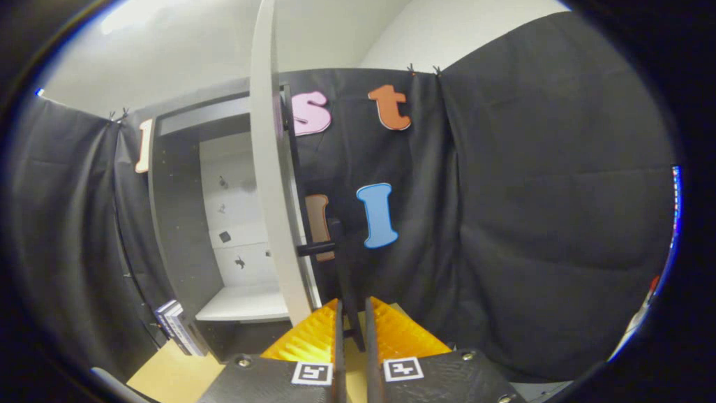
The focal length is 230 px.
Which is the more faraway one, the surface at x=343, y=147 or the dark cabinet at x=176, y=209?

The surface at x=343, y=147 is more distant.

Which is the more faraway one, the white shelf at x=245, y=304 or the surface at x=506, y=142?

The surface at x=506, y=142 is more distant.

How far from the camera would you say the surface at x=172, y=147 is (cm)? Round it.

Around 18 cm.

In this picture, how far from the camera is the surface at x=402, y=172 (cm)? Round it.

39 cm, roughly.

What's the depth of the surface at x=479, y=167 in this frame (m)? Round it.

It's 0.36 m away.

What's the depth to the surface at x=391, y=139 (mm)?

Estimated at 388 mm.

